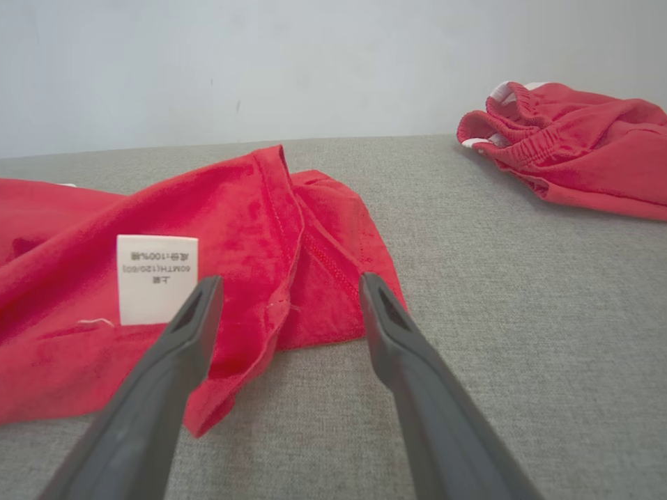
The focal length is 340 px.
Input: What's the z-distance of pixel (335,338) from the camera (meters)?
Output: 0.162 m
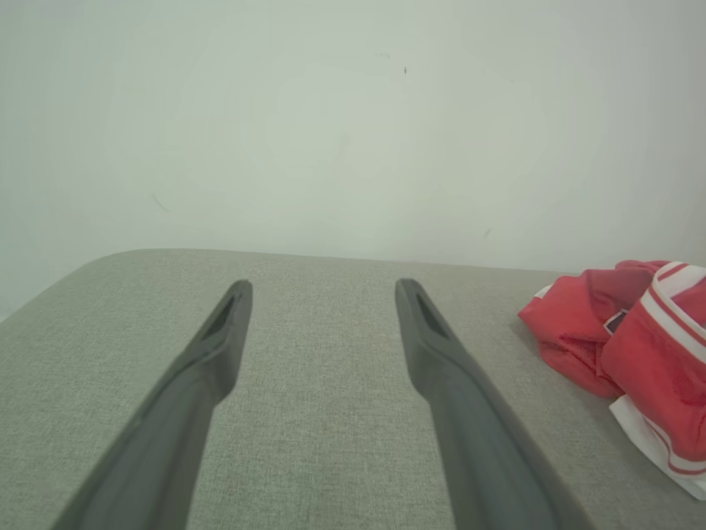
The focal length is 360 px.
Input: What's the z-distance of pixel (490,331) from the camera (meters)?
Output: 0.348 m
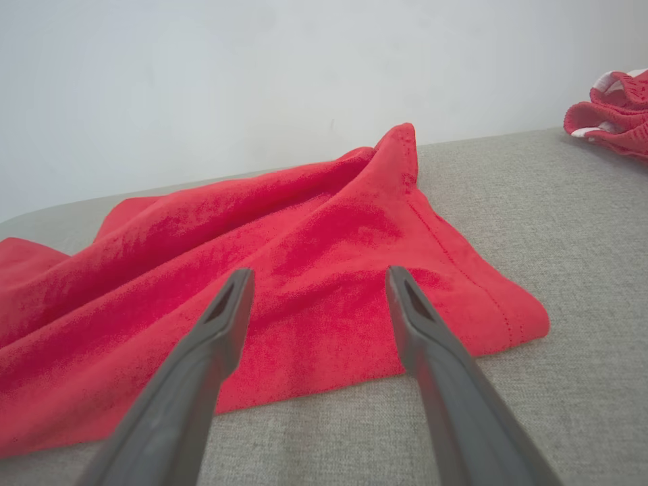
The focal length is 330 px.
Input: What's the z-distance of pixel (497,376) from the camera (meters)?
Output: 0.138 m
